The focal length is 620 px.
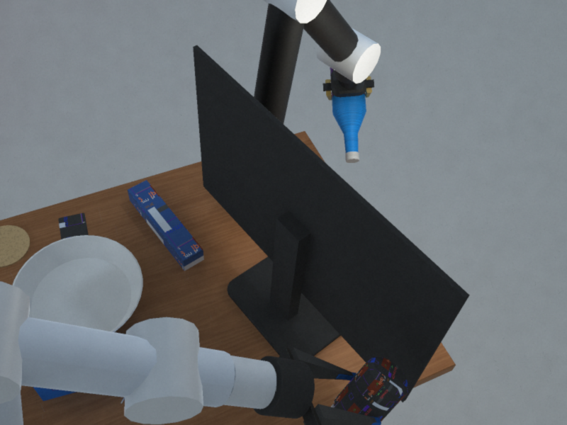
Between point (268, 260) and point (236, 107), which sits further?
point (268, 260)

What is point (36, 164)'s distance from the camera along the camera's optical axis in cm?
241.2

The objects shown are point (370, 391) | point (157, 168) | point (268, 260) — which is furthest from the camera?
point (157, 168)

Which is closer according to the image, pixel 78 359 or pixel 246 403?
pixel 78 359

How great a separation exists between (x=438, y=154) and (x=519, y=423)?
3.663 ft

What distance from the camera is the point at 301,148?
0.861 meters

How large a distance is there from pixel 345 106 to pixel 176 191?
0.416 meters

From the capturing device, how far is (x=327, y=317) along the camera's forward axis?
3.547ft

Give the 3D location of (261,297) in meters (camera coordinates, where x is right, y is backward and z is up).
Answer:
(-0.043, -1.199, -0.165)

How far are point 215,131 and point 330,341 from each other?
1.451 feet

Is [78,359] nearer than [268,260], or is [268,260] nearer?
[78,359]

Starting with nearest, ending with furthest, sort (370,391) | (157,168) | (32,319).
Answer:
(32,319) < (370,391) < (157,168)

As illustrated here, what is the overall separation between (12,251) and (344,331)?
686 mm

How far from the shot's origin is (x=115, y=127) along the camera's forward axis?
2554 mm

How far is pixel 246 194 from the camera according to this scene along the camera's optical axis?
1.096 m

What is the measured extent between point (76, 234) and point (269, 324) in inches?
17.55

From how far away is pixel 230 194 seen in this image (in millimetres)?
1158

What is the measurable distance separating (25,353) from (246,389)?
0.788 feet

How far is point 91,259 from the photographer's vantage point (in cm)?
123.5

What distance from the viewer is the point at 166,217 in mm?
1263

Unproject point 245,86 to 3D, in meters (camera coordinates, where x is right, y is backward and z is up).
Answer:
(-0.169, -2.752, 0.565)

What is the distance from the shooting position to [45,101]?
103.24 inches

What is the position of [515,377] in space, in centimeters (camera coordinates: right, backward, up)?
(75.2, -199.6, -53.4)
